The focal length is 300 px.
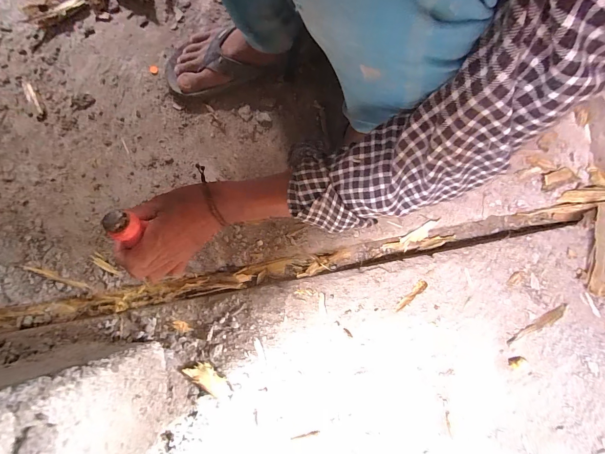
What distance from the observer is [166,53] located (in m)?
0.552

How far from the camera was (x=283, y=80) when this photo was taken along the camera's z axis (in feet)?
1.762

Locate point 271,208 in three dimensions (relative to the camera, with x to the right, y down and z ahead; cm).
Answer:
(-3.6, -2.1, 34.7)

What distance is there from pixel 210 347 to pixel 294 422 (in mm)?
157

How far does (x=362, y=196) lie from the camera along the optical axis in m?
0.282

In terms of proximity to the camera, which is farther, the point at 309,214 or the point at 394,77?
the point at 309,214

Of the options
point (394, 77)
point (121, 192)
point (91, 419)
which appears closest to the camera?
point (394, 77)

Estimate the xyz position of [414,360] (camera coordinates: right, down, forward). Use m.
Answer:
(0.165, 0.196, 0.441)

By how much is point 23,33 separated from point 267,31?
49.0 centimetres

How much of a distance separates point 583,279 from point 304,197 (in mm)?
470

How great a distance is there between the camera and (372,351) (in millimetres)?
438

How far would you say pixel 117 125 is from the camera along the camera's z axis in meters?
0.522

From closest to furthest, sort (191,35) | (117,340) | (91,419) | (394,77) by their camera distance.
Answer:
1. (394,77)
2. (91,419)
3. (117,340)
4. (191,35)

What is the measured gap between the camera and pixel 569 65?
14.1 centimetres

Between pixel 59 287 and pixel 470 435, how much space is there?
644 mm

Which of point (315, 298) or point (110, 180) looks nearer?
point (315, 298)

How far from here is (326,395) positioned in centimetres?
42.7

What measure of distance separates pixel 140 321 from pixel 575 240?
2.245ft

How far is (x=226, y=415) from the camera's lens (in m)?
0.415

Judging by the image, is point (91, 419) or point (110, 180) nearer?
point (91, 419)

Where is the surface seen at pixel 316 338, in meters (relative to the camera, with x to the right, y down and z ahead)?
(0.021, 0.163, 0.440)

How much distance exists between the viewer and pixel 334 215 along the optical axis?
30.4cm

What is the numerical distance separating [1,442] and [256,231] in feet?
1.141
